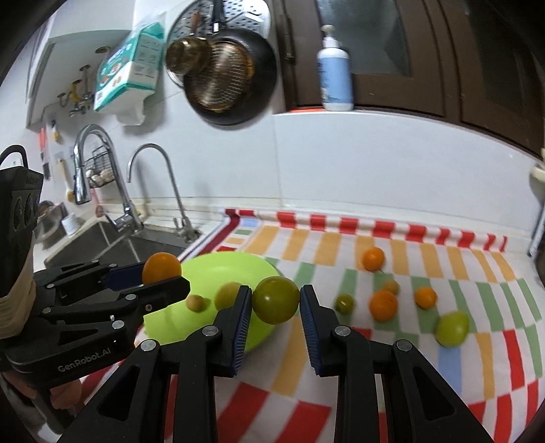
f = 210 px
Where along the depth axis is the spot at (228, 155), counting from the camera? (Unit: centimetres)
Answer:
About 45.4 centimetres from the camera.
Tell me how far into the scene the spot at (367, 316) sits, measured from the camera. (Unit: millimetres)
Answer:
Its depth is about 251 millimetres.
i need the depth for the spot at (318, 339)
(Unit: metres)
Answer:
0.075 metres.
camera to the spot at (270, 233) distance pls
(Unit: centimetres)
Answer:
Around 46.3 centimetres.
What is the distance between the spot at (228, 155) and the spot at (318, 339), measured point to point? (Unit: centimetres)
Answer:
Close to 45.9 centimetres.
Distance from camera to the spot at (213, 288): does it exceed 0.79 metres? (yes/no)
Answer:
no
